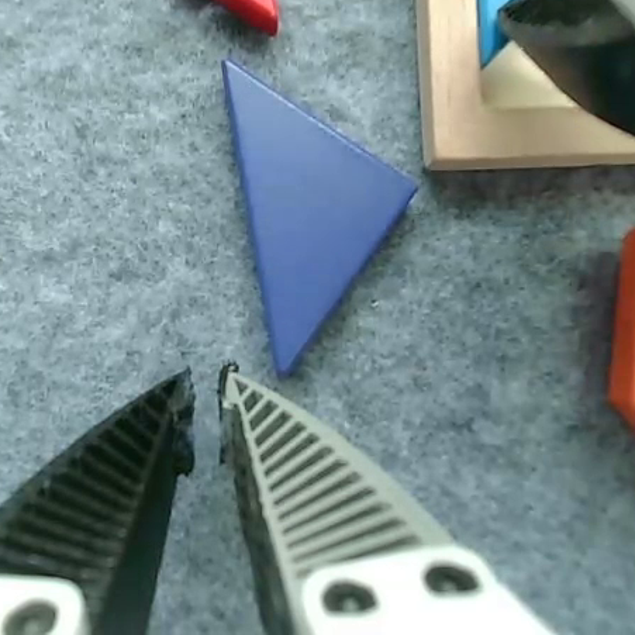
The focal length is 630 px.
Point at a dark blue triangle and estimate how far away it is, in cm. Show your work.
Pixel: (311, 218)
Edge pixels: (249, 219), (416, 189)
Size in the image = √((416 - 249)² + (219 - 189)²) = 170 px
Actual size ≈ 3.3 cm
Depth = focal length × actual size / size in the image = 630 × 3.3 / 170 = 12.2 cm
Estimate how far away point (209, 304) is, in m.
0.14
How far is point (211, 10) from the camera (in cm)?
13.8
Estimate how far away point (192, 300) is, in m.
0.14
